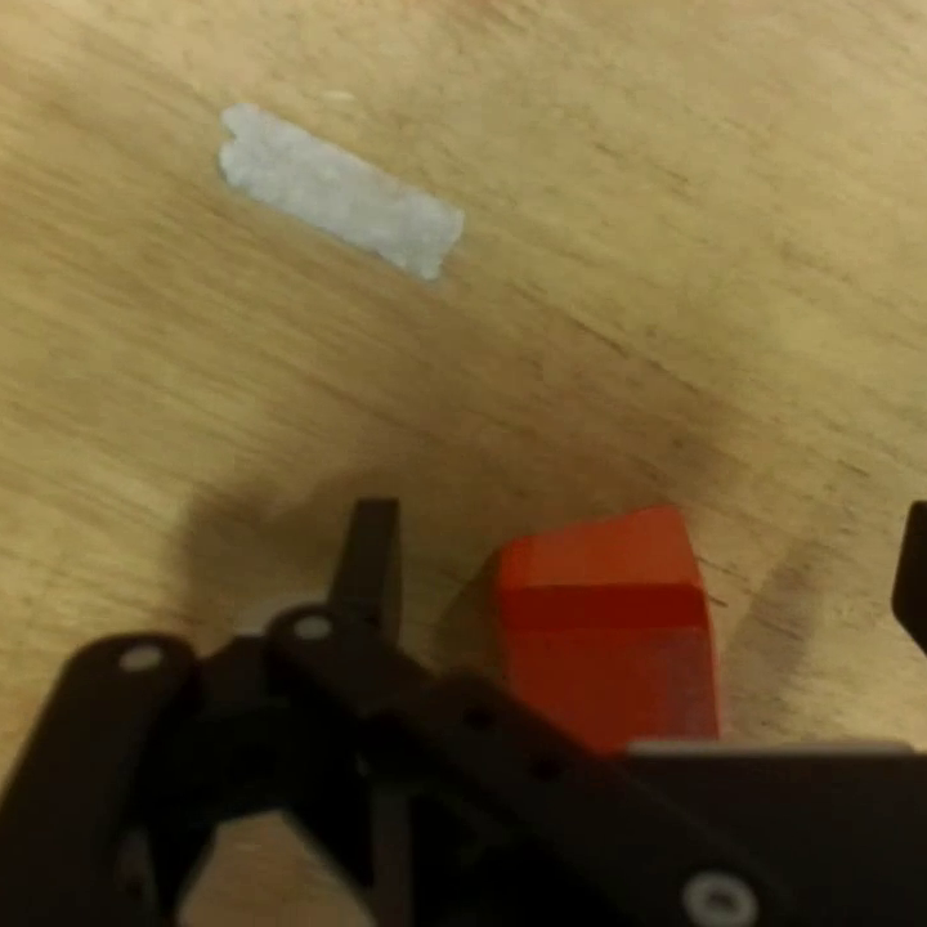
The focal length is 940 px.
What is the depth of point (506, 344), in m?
0.167
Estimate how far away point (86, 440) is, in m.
0.159
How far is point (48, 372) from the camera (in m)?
0.156
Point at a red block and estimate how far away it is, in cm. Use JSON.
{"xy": [610, 663], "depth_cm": 14.6}
